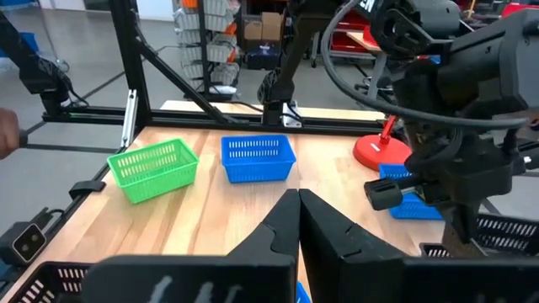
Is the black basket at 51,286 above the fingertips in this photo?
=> No.
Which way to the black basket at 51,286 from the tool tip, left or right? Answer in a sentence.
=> To line up with the black basket at 51,286, the gripper must shift left.
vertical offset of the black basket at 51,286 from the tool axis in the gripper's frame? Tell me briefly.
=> Move 9.0 in down.
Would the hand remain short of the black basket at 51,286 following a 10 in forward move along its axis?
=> no
